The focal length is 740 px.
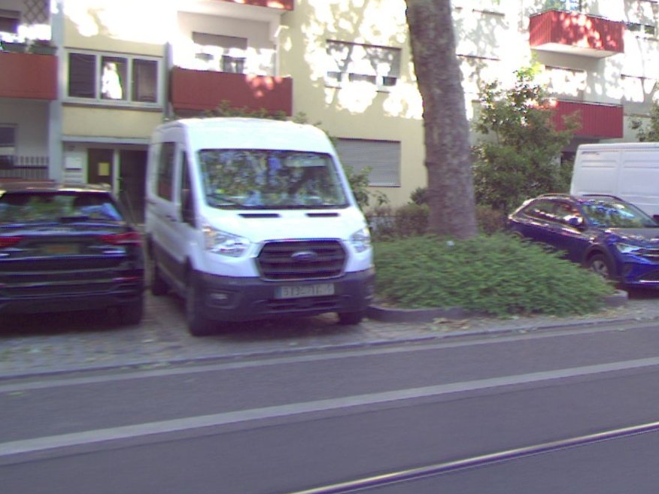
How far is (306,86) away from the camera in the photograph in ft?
69.8

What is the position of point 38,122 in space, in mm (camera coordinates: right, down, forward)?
(-7240, -3081, 20247)

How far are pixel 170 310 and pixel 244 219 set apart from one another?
212cm

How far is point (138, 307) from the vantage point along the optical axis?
9815 millimetres

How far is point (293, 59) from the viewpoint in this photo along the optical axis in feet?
69.2

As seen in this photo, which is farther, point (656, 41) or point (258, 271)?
point (656, 41)

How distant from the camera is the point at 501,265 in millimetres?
9828

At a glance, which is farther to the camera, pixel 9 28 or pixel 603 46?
pixel 603 46

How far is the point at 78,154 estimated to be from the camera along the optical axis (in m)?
19.8

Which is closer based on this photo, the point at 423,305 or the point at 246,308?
the point at 246,308

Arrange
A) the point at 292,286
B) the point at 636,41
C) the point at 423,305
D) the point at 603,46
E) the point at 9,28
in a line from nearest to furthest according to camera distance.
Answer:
the point at 292,286 < the point at 423,305 < the point at 9,28 < the point at 603,46 < the point at 636,41

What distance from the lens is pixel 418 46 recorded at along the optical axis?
415 inches

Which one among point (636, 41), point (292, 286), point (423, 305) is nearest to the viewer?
point (292, 286)

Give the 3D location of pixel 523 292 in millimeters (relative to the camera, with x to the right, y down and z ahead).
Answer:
(2535, 575, 9458)

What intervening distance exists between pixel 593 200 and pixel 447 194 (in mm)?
3156

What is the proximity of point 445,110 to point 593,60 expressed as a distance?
54.8 feet

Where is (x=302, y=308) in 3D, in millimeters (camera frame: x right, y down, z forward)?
(-255, 608, 7936)

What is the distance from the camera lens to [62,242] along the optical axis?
8.25 metres

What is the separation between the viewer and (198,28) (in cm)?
2145

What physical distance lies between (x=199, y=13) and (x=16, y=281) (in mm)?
14744

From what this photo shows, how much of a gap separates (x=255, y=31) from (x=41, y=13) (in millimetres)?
5422

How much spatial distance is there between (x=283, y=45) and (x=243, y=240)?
46.7 feet

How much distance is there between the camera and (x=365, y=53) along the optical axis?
71.9ft
